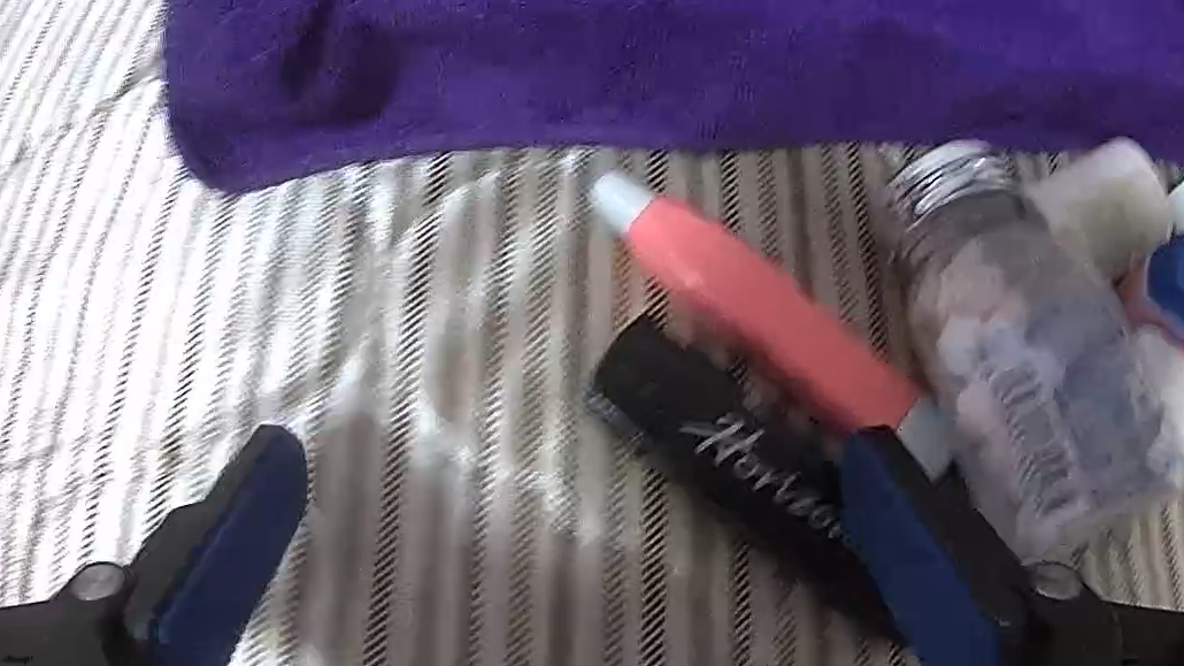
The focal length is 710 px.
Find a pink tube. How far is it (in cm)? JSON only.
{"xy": [751, 311], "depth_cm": 12.9}
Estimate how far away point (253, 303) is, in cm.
13.6
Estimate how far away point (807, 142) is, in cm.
15.5
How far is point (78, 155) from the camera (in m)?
0.152
